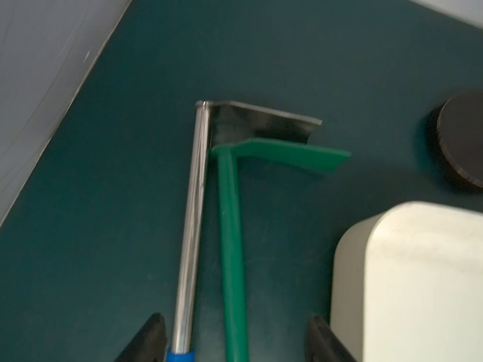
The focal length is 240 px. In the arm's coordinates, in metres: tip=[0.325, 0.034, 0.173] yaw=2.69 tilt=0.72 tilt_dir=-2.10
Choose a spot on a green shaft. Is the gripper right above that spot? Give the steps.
Green shaft: at (229, 204)
Going straight down, the gripper lands at: (225, 287)
Error right in the image ≈ 0.004 m
Error up in the image ≈ 0.077 m
Image right, in the arm's axes = (cos(yaw), sin(yaw)) = (cos(2.69), sin(2.69)) = (-0.900, 0.436)
Image up, in the arm's axes = (-sin(yaw), cos(yaw)) = (-0.436, -0.900)
Move = error right × image right + error up × image up = 0.004 × (-0.900, 0.436) + 0.077 × (-0.436, -0.900) = (-0.037, -0.068) m
Target = tip + move = (0.325, 0.034) + (-0.037, -0.068) = (0.288, -0.034) m
Distance to move = √((-0.037)² + (-0.068)²) = 0.077 m
Lined up (within 0.02 m)? 0.077 ≥ 0.02, so no
